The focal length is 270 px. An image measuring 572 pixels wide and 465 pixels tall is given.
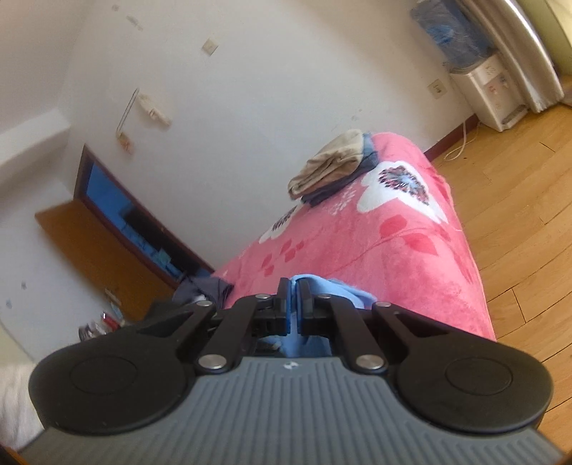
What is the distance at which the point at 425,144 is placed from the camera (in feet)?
4.448

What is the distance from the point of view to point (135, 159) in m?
1.912

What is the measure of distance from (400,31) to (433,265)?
4.454 ft

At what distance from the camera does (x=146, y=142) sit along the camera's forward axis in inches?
70.55

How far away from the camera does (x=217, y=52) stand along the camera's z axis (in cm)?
132.0

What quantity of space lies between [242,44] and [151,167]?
3.967 feet

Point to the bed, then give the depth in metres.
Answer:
(375, 250), 0.366 metres

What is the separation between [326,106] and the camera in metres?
1.385

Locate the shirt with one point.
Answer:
(336,288)

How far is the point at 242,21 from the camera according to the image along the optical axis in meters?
1.188

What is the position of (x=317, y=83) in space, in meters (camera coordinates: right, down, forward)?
(0.145, -0.772, 1.323)

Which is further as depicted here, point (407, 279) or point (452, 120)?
point (452, 120)

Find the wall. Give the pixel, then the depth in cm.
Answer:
[250,89], 142.3 cm

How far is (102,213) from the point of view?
2.456 meters

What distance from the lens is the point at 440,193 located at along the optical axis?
0.574m

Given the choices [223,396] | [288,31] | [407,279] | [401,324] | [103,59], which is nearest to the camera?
[223,396]

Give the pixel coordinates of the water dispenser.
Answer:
(490, 97)

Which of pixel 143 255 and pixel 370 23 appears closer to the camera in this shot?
pixel 370 23

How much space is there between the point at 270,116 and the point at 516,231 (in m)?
1.378

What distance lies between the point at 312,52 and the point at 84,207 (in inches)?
111.33

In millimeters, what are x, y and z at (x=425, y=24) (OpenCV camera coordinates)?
(639, -948, 877)
